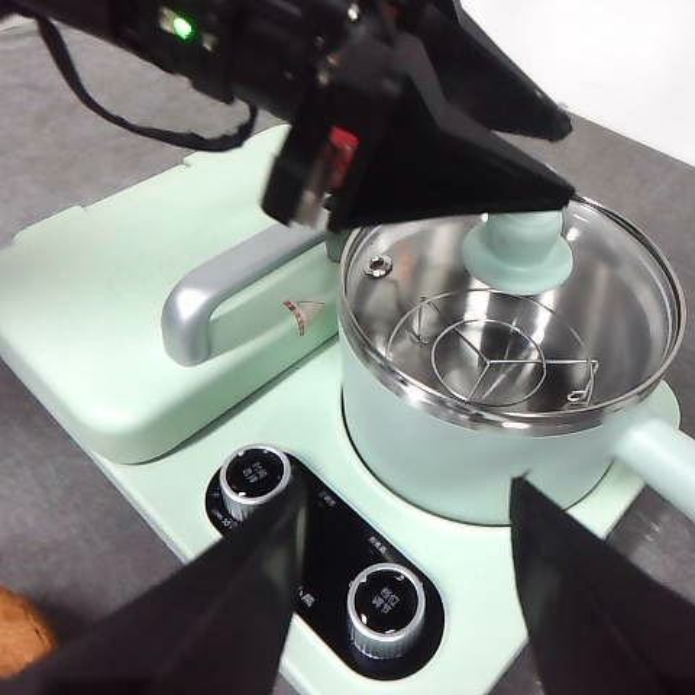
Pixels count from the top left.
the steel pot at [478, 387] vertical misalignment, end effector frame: Down by 68 mm.
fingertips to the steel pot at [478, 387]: 213 mm.
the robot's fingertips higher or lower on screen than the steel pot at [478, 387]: Lower.
